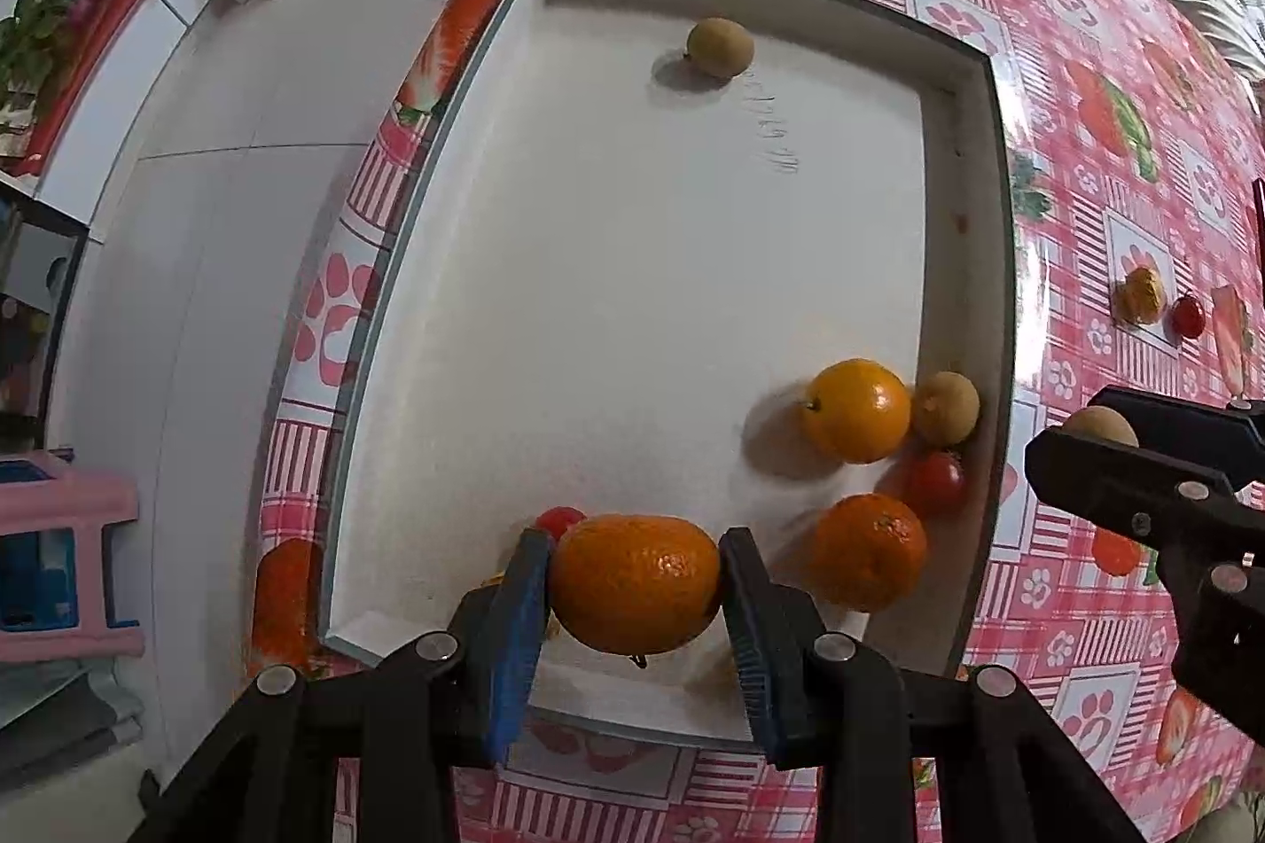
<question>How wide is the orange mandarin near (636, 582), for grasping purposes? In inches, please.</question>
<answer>1.3 inches</answer>
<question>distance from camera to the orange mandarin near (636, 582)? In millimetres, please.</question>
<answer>97 millimetres</answer>
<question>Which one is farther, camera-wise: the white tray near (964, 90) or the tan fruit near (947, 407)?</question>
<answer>the white tray</answer>
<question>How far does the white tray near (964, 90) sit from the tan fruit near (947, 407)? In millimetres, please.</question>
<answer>159 millimetres</answer>
